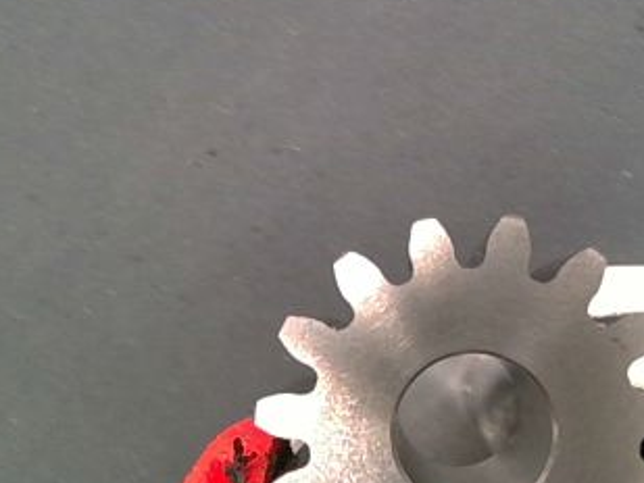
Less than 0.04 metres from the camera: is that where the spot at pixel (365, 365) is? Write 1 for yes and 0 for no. 0
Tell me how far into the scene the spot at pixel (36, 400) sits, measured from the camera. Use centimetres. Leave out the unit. 14.1
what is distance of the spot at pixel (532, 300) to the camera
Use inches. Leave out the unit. 3.0
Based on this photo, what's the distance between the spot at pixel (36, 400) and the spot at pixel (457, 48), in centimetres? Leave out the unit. 9.3
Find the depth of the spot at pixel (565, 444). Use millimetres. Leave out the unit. 74
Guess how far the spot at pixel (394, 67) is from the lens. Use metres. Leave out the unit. 0.134
